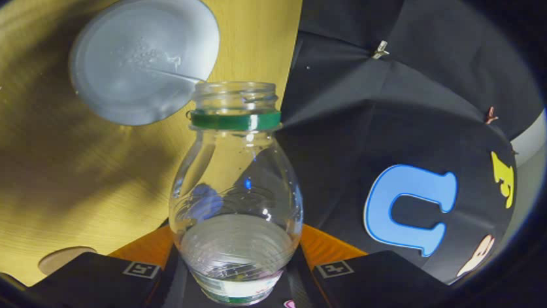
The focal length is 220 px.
Q1. how about the surface at (86, 122), is it farther than 6 cm from the camera
(A) Yes (B) No
A1. A

Q2. Depth estimate for the surface at (213, 228), please.
(A) 5.3 cm (B) 8.2 cm
A2. B

Q3. how far is it the surface at (343, 42) to the surface at (375, 244)
(A) 60.3 cm (B) 123.8 cm
A3. A

Q4. Estimate the extra distance from the camera to the surface at (402, 147) compared with the surface at (93, 213).
(A) 43.2 cm (B) 21.5 cm
A4. A

Q5. At what distance from the camera does the surface at (375, 244) appear?
(A) 48.0 cm (B) 24.6 cm
A5. A

Q6. From the camera, how far is the surface at (329, 97)?
(A) 56.1 cm (B) 15.4 cm (C) 29.4 cm
A6. A

